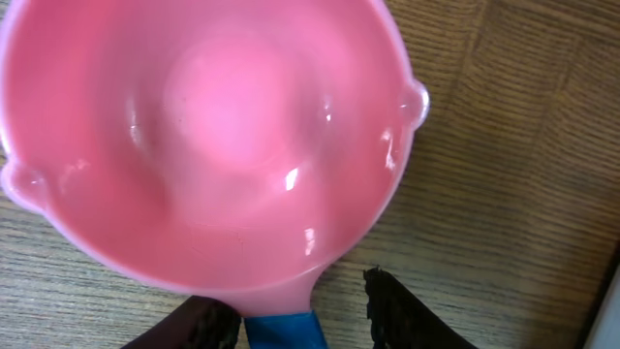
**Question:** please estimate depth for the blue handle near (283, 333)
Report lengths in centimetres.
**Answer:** 8.0

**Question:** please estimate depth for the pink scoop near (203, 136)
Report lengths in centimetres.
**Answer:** 8.6

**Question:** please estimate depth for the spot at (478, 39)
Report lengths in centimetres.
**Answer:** 10.1

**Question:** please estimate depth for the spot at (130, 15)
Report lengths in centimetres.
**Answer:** 7.1

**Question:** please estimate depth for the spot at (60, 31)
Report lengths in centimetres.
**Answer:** 6.2

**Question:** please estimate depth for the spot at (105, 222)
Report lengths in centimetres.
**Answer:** 6.9

